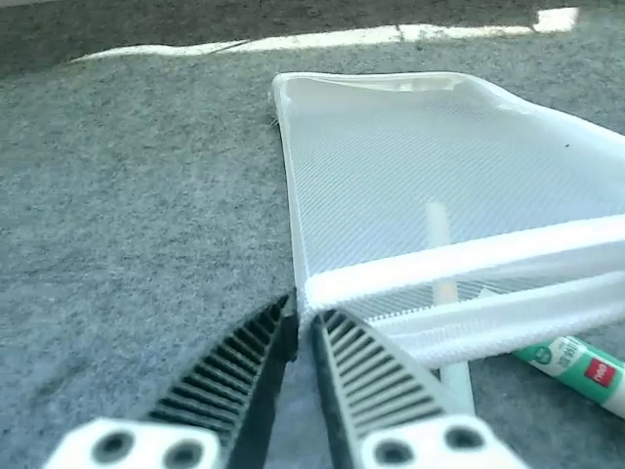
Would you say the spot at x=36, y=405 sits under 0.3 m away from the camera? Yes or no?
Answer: Yes.
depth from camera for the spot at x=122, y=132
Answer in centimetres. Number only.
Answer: 29.9
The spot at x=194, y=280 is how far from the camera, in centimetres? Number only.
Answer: 22.8
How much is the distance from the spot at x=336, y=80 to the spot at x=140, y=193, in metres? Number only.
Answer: 0.150
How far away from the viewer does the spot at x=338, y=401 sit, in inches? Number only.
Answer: 3.4
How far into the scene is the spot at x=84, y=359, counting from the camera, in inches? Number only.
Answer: 8.2
